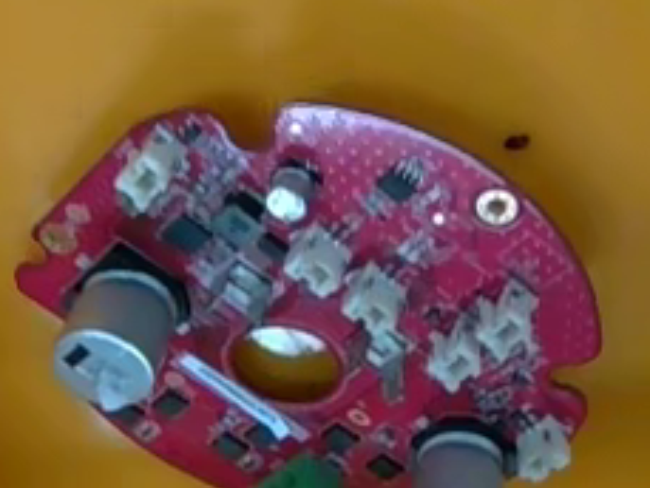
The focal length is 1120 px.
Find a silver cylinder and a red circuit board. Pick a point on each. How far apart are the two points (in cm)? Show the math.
Silver cylinder: pixel (114, 339), depth ≈ 16.4 cm
Red circuit board: pixel (435, 239), depth ≈ 16.9 cm
Offset in the image plane ≈ 4.9 cm
Depth offset = 16.9 - 16.4 = 0.5 cm
Distance = sqrt(offset in the image plane^2 + depth offset^2) = sqrt(4.9^2 + 0.5^2) = 4.9 cm
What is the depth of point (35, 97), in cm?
17.0
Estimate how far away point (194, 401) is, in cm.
19.4
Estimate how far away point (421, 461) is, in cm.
19.1
